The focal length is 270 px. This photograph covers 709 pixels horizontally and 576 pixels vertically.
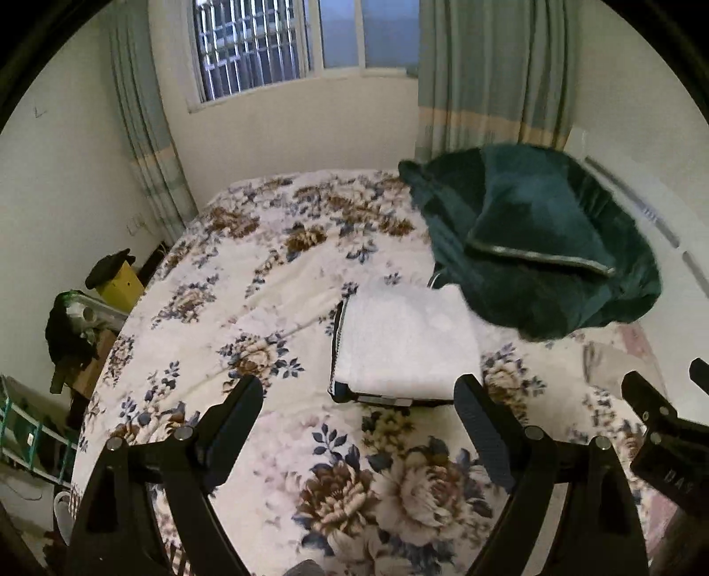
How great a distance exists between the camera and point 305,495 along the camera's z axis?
39.0 cm

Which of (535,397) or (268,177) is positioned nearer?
(535,397)

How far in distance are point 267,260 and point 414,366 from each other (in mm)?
583

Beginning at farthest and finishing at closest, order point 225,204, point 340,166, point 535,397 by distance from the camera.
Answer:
point 340,166, point 225,204, point 535,397

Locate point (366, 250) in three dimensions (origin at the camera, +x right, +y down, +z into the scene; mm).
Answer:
(30, -150, 818)

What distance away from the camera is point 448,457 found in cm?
43.4

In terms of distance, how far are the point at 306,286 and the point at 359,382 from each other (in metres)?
0.380

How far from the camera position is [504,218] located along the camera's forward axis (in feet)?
1.889

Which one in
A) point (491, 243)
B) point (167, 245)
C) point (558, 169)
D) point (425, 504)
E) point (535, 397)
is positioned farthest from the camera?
point (167, 245)

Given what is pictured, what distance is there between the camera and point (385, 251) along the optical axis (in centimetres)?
81.0

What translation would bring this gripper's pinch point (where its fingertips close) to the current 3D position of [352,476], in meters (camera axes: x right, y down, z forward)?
(-0.006, 0.284, 0.287)

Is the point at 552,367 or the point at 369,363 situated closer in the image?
the point at 369,363

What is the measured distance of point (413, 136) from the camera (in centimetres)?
123.5

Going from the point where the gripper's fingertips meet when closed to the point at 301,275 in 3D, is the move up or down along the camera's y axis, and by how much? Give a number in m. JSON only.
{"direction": "up", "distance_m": 0.104}

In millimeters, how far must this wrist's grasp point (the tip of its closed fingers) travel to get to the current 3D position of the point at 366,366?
305

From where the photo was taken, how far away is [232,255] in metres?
0.856

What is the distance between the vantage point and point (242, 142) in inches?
51.68

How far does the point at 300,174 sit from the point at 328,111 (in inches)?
15.07

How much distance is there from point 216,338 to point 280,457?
0.348 metres

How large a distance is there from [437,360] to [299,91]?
1.426m

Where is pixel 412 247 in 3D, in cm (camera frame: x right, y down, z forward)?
(17.1, -16.1, 81.5)

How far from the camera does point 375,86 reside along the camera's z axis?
3.468 ft

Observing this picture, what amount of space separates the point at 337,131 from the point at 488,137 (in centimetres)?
80.9

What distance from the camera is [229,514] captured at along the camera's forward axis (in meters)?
0.349

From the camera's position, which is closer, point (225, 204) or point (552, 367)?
point (552, 367)

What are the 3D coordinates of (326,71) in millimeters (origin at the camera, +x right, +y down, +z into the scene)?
(-162, -1249, 1093)

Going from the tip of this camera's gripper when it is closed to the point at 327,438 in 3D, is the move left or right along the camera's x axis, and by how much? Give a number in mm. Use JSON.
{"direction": "left", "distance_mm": 55}
